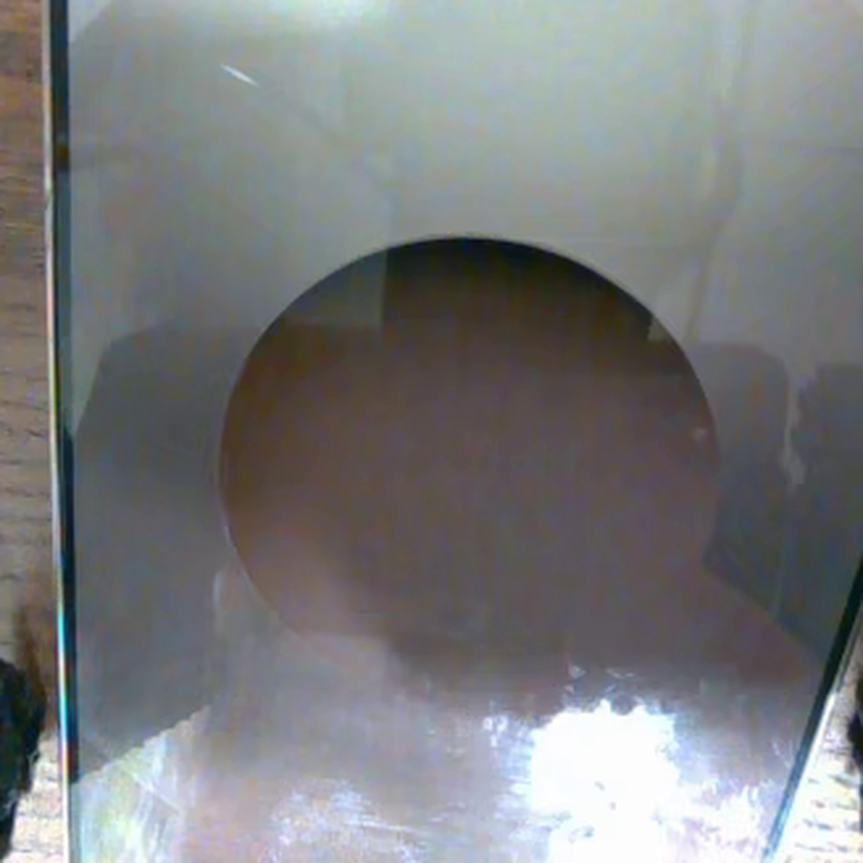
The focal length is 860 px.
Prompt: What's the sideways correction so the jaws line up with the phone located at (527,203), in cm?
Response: Right 0.7 cm

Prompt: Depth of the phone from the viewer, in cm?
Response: 7.1 cm

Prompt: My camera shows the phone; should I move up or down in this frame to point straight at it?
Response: Up

